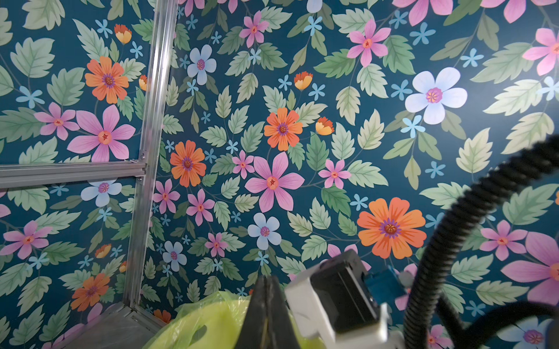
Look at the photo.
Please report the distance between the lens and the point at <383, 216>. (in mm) Approximately 389 mm.
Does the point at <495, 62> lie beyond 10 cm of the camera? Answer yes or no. yes
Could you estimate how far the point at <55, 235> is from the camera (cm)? Roughly 40.7 cm.
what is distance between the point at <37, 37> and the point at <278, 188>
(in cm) Approximately 48.0 cm.
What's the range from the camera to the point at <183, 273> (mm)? That's 560 mm.
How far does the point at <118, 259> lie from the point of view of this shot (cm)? It's roughly 55.3 cm from the lens.
